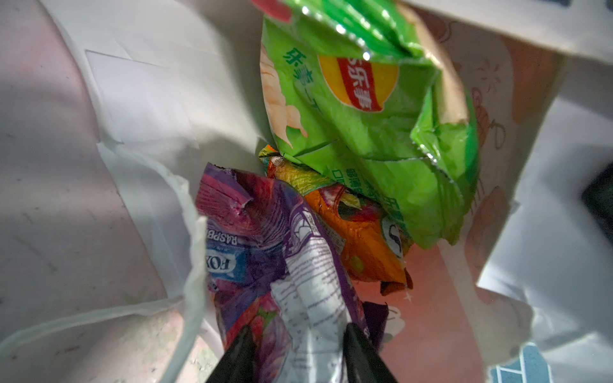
My camera shows the bag near <149, 99>; should I move up or down in this frame to point straight at it?
up
The bag near <149, 99> sideways from the fingers: how far? Round it.
left 7 centimetres
to point at the bright green packet near <365, 132> how must the gripper move in left right and up down
Round it.
right 3 centimetres / up 7 centimetres
How far forward, along the gripper's axis, is the bag near <149, 99> from the tips of the jaws? Round it.
6 centimetres
What's the along-axis gap between the gripper tips and the bright green packet near <365, 132>? Round it.
5 centimetres
